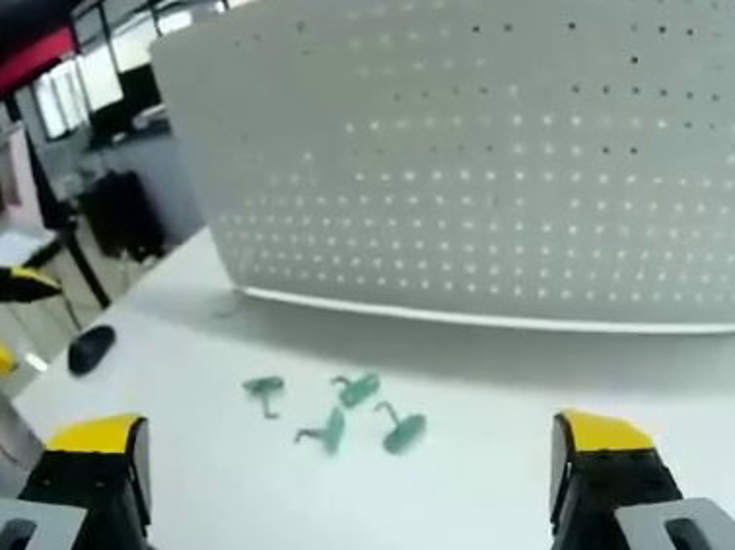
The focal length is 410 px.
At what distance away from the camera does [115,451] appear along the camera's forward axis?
8.0 cm

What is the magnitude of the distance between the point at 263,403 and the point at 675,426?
1.346 ft

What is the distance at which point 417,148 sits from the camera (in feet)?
1.17

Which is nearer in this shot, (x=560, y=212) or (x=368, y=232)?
(x=560, y=212)

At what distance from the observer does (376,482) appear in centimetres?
32.1

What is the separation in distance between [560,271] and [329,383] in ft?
0.86

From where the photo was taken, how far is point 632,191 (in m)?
0.30

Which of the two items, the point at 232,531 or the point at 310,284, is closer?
the point at 232,531

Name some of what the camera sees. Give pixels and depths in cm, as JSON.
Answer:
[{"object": "pegboard", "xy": [518, 137], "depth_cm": 31.5}, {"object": "table", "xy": [539, 504], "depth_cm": 27.1}]

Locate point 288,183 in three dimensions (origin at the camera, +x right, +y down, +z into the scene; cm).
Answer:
(-8.5, -9.9, 43.4)

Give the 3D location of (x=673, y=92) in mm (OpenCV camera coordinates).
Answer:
(247, -135, 236)

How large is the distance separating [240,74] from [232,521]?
0.43 meters

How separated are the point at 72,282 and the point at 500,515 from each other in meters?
3.02

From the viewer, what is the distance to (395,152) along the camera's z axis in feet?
1.20

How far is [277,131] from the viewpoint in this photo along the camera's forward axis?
396mm

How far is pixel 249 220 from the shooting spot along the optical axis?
491 mm

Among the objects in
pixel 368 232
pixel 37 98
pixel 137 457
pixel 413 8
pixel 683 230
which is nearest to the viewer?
pixel 137 457

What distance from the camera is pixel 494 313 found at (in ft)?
1.44
